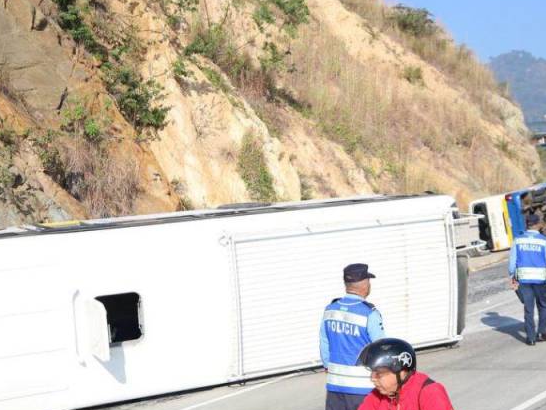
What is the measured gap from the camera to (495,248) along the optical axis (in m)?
28.5

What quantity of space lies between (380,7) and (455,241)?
109ft

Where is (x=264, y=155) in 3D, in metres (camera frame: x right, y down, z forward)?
(-0.22, -1.29, 26.81)

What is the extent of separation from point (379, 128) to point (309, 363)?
23.9m

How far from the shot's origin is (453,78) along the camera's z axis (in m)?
46.9

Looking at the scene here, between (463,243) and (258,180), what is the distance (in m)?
11.1

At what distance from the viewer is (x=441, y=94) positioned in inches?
1656

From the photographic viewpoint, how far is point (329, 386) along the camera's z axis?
757cm

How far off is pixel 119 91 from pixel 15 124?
4.21 meters

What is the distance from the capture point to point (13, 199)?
18411mm

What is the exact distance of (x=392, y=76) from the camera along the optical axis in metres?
40.4

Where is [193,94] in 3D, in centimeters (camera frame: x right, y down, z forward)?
(-201, -280, 2625)

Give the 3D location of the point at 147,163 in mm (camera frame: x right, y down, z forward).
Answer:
(-2725, -901, 22526)

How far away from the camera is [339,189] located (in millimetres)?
30390

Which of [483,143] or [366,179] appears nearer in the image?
[366,179]

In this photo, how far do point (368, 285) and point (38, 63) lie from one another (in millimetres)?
15554

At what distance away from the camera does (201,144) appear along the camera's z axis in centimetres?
2549

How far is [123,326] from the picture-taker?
13.8 metres

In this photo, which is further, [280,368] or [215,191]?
[215,191]

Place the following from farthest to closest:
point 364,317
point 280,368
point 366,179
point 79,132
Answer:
point 366,179 > point 79,132 > point 280,368 > point 364,317

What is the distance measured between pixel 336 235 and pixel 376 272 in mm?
803

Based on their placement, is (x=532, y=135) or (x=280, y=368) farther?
(x=532, y=135)

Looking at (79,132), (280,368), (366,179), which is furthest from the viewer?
(366,179)
